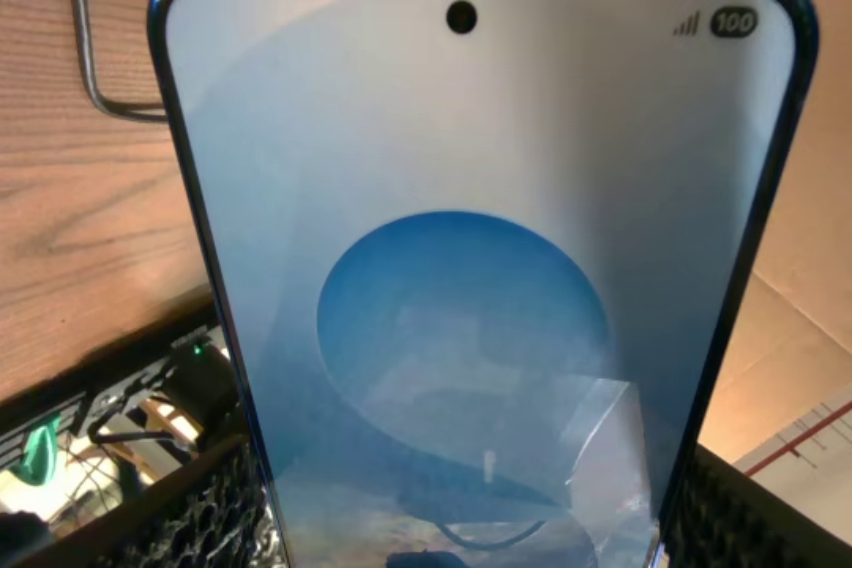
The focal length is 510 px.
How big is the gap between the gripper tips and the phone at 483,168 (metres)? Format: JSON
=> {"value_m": 0.056}
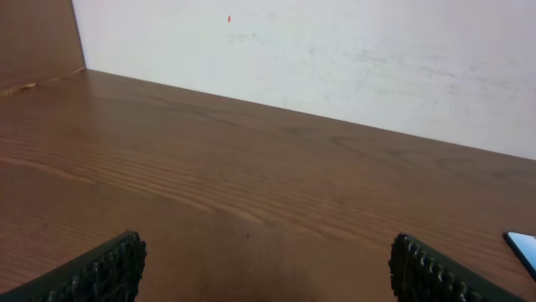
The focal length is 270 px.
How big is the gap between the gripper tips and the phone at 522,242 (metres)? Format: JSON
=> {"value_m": 0.421}
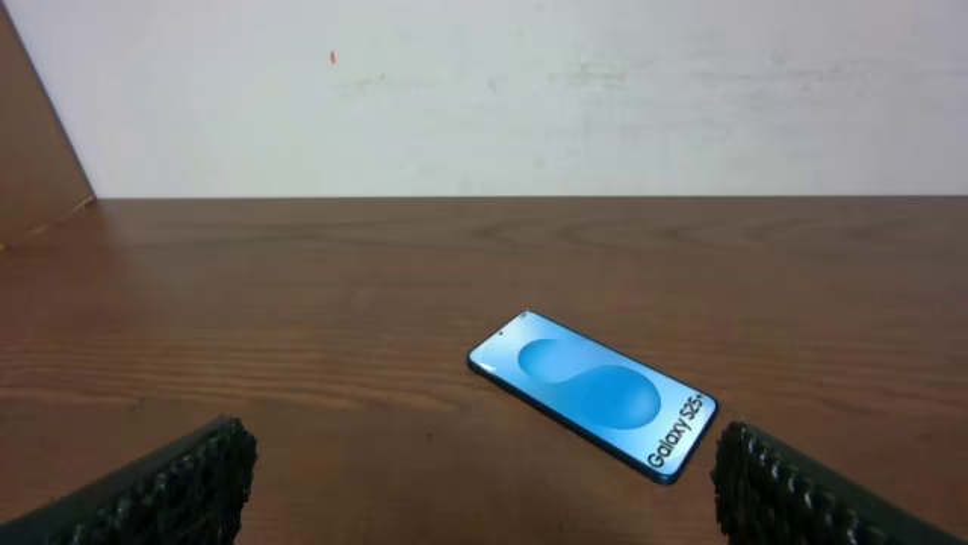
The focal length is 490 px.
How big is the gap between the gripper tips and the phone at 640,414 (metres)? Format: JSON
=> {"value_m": 0.235}
